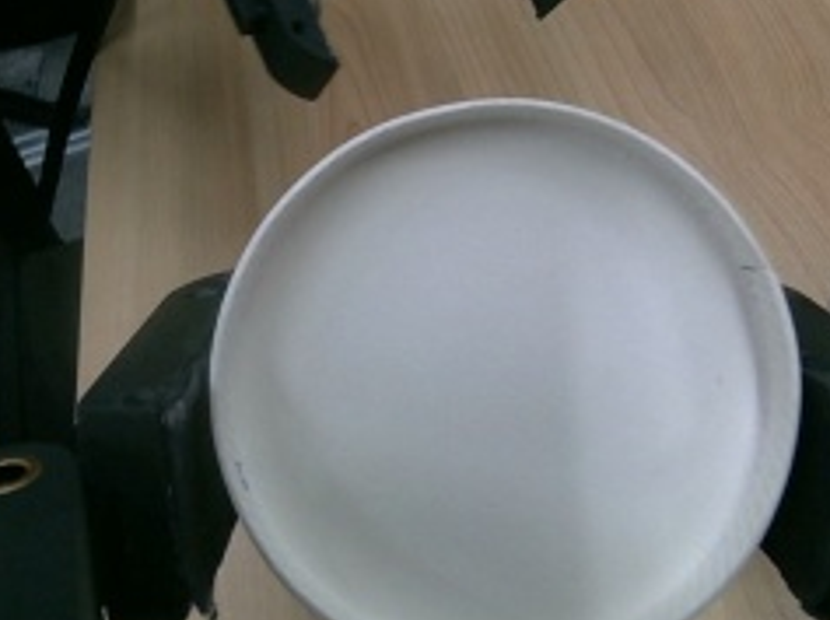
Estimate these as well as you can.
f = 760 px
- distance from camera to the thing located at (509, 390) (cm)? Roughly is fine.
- 8 cm
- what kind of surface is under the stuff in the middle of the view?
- a light wood-grain surface
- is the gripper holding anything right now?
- it looks like it's holding a round white object with a raised rim between its dark jaws.
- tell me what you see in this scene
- a round, off-white object with a raised rim fills most of the view, with dark gripper parts on either side of it. behind it is a light wood-grain surface, with a couple of black pointed pieces near the top. the left edge is mostly dark, with a brass-coloured ring in the lower corner.
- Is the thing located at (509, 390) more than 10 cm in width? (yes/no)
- no
